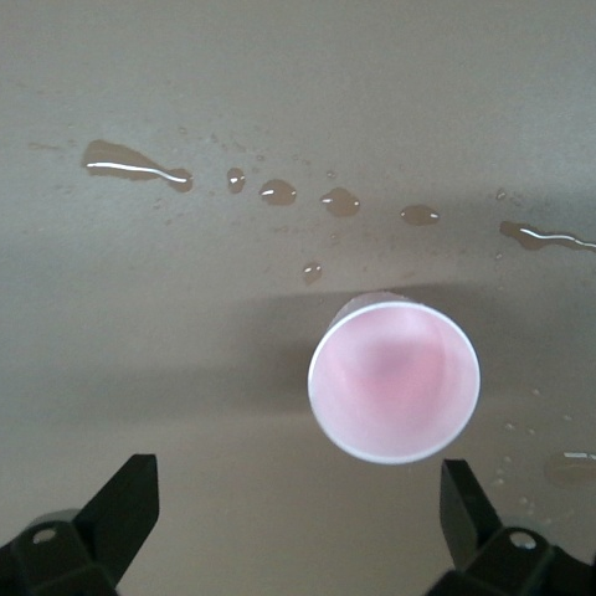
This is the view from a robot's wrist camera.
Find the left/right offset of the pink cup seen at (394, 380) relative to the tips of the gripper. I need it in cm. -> 4.9 cm right
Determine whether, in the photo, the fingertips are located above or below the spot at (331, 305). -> below
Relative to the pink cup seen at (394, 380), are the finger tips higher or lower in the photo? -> lower
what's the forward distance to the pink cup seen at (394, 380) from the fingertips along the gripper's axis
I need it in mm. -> 128 mm
